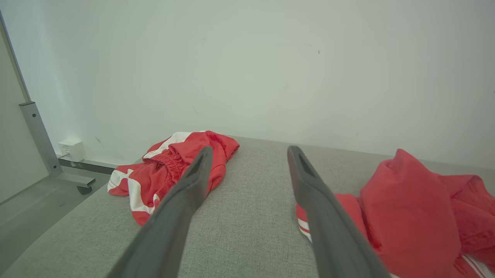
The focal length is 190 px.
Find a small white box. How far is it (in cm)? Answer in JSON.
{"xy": [72, 150], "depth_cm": 77.3}
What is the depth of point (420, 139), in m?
0.606
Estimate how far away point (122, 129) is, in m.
0.741
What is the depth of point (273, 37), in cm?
55.6
